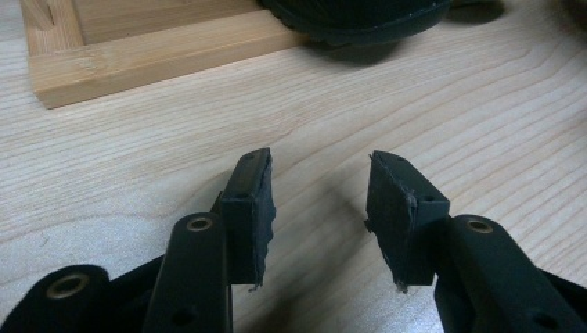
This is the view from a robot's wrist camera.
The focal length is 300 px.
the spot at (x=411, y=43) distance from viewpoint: 16.9 centimeters
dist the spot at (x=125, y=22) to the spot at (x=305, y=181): 11.5 centimeters
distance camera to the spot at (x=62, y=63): 12.0 centimeters
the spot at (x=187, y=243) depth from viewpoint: 6.2 centimeters
